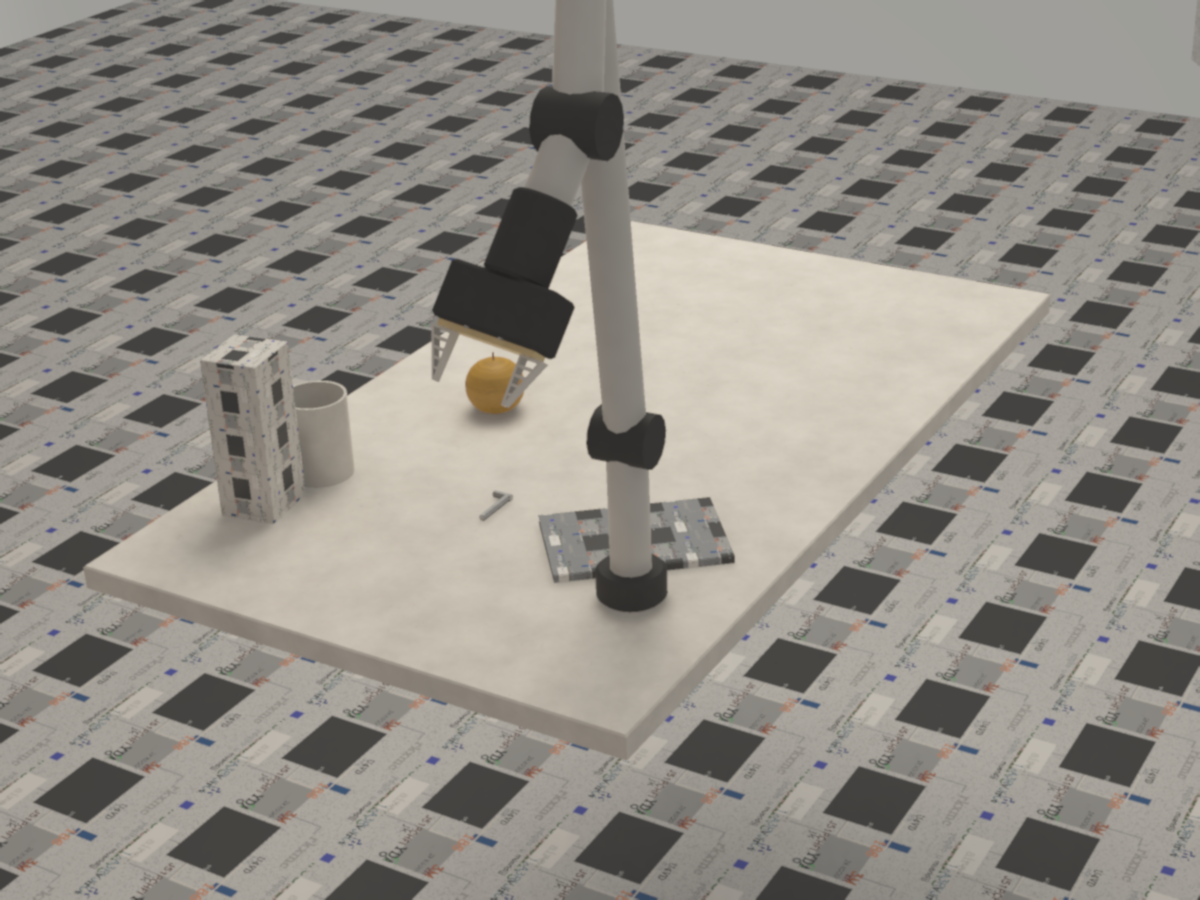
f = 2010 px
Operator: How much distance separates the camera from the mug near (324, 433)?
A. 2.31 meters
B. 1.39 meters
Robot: A
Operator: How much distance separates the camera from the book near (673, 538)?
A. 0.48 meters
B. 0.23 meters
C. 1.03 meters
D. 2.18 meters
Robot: D
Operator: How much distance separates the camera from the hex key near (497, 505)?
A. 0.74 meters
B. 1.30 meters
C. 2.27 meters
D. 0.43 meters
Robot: C
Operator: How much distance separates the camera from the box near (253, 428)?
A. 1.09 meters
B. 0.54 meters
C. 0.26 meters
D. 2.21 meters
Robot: D
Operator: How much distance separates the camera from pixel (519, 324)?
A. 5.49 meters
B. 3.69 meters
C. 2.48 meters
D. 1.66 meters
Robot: D
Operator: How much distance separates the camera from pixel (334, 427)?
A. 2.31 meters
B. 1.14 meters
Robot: A
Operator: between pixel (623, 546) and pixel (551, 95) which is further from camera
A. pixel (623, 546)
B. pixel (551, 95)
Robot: A
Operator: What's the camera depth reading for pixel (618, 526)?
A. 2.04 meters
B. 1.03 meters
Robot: A
